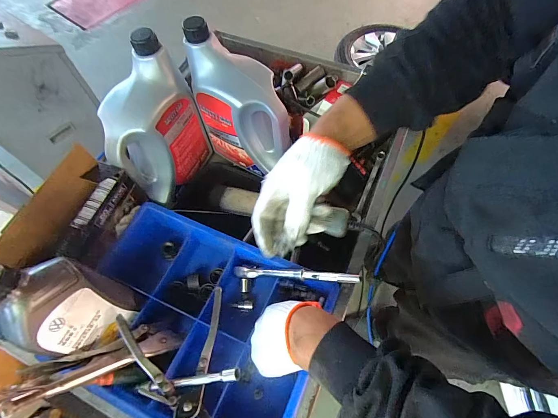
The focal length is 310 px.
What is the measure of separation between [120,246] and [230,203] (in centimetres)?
21.7

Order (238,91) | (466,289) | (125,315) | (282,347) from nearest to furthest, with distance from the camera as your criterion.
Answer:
1. (466,289)
2. (282,347)
3. (125,315)
4. (238,91)

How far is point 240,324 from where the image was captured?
0.51m

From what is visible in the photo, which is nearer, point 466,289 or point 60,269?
point 466,289

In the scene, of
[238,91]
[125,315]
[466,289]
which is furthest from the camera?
[238,91]

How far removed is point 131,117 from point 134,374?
1.337 feet

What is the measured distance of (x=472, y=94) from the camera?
37.4cm

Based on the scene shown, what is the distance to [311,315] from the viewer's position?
37.8 cm

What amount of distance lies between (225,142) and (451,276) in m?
0.50

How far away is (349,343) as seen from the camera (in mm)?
334

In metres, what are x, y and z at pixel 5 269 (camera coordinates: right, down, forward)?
(-0.324, 0.071, 0.372)

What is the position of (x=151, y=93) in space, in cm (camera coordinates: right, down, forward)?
(-22.2, -20.2, 53.4)

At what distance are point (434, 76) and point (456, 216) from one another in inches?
6.53

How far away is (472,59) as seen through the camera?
0.33m

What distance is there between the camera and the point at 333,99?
2.372ft

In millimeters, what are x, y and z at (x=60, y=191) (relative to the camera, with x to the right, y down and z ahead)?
(-357, -29, 508)

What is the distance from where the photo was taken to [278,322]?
40.3cm

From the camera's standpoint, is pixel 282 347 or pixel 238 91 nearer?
pixel 282 347

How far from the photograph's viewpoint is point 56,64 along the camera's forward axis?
948 millimetres

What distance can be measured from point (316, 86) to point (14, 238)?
642 millimetres

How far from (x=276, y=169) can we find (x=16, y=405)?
0.40 metres

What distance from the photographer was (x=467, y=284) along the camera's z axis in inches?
13.77

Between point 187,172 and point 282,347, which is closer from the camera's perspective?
point 282,347
